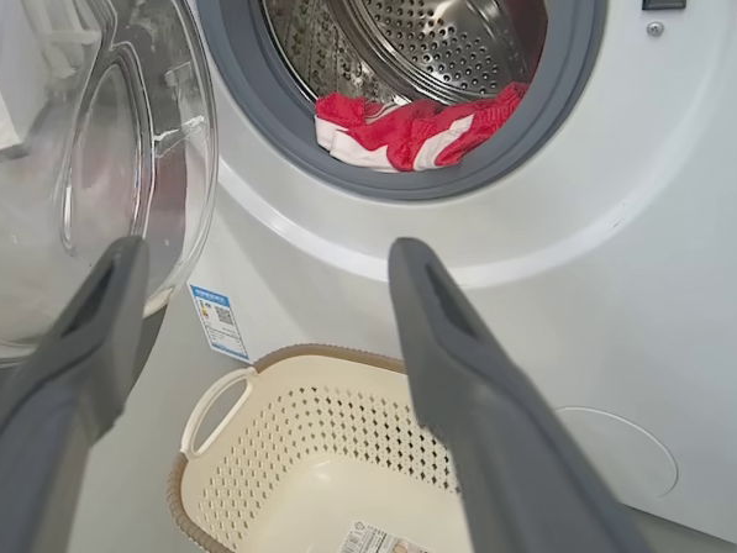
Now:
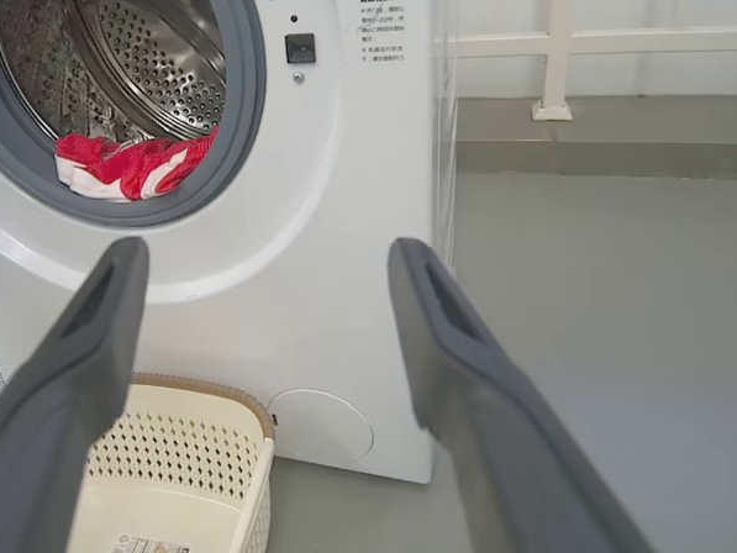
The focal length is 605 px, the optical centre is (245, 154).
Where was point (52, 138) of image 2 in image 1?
[309, 98]
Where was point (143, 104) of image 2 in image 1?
[393, 60]
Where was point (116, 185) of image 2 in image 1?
[382, 153]
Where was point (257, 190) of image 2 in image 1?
[569, 168]
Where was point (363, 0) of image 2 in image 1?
out of view
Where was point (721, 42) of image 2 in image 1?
out of view
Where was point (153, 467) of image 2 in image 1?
[398, 454]
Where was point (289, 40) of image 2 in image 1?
out of view
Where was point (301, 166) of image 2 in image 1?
[640, 142]
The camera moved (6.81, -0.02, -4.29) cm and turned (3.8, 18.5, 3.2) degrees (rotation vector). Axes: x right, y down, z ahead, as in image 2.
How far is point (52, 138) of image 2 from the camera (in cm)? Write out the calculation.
Match in image 1: (309, 98)
Lens distortion: small
With the camera's turn undone = (309, 98) rotated by (-3.8, -18.5, -3.2) degrees = (109, 140)
Disparity in x = 109 - 52 = 57 px
Pixels from centre = 109 - 245 = -136 px
Depth = (focal length * move right - pixels from centre * move ahead) / disparity = (605 * 6.81 - (-136) * (-4.29)) / 57 = (4120.05 - 583.44) / 57 = 3536.61 / 57 = 62.0 cm
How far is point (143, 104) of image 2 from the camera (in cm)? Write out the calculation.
Match in image 1: (393, 60)
Lens distortion: small
With the camera's turn undone = (393, 60) rotated by (-3.8, -18.5, -3.2) degrees = (190, 100)
Disparity in x = 190 - 143 = 47 px
Pixels from centre = 190 - 245 = -55 px
Depth = (focal length * move right - pixels from centre * move ahead) / disparity = (605 * 6.81 - (-55) * (-4.29)) / 47 = (4120.05 - 235.95) / 47 = 3884.1 / 47 = 82.6 cm
